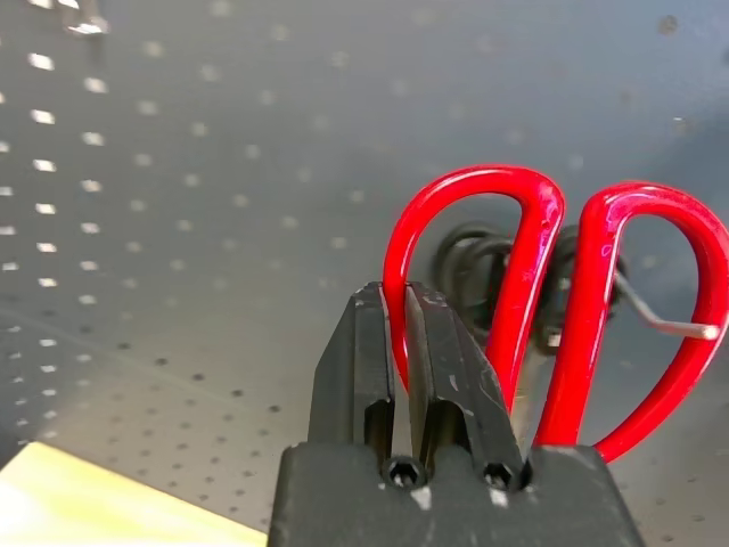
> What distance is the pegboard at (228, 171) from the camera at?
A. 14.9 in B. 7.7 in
B. 7.7 in
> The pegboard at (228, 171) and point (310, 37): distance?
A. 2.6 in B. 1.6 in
A. 2.6 in
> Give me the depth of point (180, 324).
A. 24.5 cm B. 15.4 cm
A. 24.5 cm
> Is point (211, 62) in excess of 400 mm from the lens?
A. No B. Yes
A. No
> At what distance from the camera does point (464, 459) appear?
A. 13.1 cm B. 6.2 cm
B. 6.2 cm
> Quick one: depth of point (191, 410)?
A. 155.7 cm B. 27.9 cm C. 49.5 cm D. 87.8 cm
B. 27.9 cm
